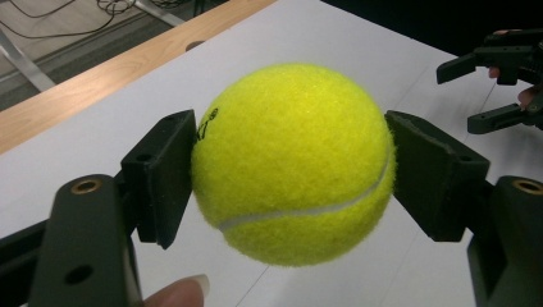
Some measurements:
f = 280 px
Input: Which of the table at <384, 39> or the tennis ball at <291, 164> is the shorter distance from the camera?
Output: Going with the tennis ball.
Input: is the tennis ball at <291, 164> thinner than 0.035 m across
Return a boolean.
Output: False
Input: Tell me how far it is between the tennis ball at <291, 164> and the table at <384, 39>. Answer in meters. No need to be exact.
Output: About 0.49 m.
